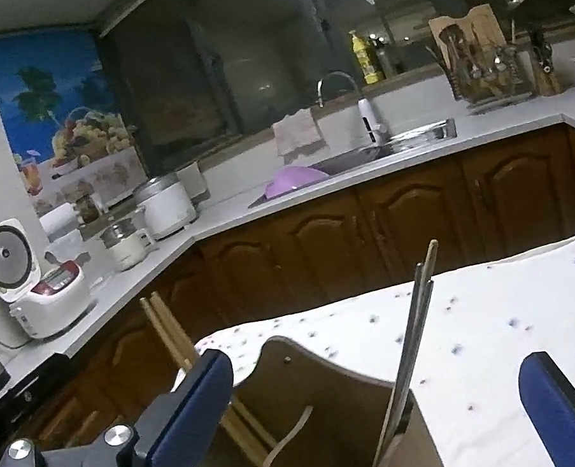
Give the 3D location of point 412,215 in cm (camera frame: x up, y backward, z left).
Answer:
(5.9, -122.1, -40.1)

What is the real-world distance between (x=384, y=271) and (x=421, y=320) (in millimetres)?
1206

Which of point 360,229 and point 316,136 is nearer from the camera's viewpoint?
point 360,229

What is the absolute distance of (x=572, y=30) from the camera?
3.792 feet

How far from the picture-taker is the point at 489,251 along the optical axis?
1165 mm

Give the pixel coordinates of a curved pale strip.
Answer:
(277, 448)

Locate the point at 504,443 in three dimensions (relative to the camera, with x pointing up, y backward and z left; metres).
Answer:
(-0.176, -0.253, -0.171)

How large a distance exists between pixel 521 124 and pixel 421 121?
62.0cm

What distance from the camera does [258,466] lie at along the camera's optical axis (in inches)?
9.54

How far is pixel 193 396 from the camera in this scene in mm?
94

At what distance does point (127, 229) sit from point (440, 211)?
4.063ft

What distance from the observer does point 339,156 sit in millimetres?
1705

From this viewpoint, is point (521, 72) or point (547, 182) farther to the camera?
point (521, 72)

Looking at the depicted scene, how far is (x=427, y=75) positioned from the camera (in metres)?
1.489

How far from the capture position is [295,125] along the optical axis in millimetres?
1789

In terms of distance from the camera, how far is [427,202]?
1.185m

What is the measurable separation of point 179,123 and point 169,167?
267 mm
